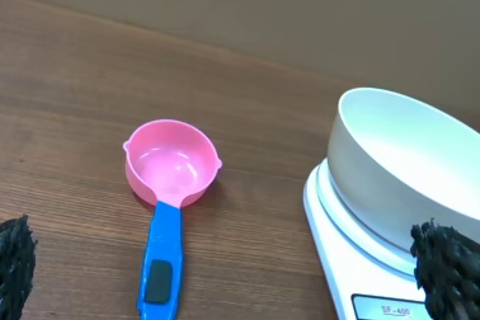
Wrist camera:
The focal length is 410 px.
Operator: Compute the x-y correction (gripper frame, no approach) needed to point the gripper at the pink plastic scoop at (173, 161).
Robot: left by 5.1 cm and down by 12.7 cm
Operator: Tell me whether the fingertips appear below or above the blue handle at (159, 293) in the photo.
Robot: above
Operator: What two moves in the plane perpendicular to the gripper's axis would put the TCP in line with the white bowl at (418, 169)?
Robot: right by 17.5 cm and down by 16.0 cm
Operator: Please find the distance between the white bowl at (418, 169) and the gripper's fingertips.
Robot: 34.6 cm
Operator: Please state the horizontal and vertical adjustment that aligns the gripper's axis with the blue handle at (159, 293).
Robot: left by 4.5 cm and down by 14.3 cm
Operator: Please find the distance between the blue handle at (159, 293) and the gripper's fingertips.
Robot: 18.0 cm
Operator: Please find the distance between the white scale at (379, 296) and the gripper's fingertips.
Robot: 24.1 cm
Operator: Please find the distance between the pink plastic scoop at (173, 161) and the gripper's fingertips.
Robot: 25.6 cm
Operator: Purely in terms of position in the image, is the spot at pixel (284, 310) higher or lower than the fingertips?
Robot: lower
